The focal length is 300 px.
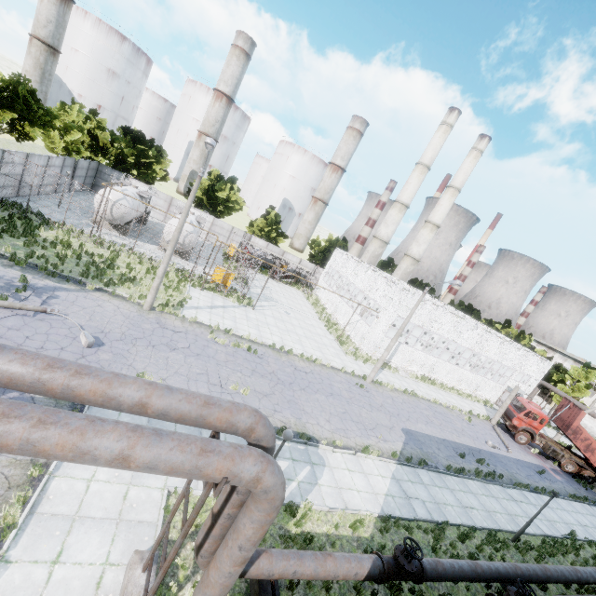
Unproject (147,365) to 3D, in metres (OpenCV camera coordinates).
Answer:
(-6.93, 3.11, 13.73)

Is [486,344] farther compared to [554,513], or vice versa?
[486,344]

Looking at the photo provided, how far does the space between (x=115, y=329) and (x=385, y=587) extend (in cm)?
1528

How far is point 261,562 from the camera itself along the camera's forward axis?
734 cm

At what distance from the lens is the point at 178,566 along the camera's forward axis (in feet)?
24.8

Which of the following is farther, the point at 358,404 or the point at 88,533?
the point at 358,404

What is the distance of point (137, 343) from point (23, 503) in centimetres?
825

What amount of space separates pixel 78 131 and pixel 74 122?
100 cm

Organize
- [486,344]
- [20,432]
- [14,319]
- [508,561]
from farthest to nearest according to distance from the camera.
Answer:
1. [486,344]
2. [508,561]
3. [14,319]
4. [20,432]

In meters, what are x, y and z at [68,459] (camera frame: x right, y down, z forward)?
(-2.88, 2.03, 3.74)

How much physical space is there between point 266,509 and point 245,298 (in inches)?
931

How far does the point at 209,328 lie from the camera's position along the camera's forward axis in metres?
19.9

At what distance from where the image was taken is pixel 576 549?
16.6 meters

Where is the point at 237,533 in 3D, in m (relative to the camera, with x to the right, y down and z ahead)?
(-1.05, 4.11, 5.20)

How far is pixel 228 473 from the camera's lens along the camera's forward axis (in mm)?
4469

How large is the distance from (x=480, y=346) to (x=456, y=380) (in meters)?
4.75

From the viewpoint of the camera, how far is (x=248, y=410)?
568 centimetres

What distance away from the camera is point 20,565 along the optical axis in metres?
6.29

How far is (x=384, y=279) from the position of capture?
3166 cm

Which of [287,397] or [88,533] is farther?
[287,397]

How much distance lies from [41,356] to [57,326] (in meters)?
11.0

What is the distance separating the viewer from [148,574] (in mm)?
6168

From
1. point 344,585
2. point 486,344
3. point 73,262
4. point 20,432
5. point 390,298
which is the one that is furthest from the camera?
point 486,344
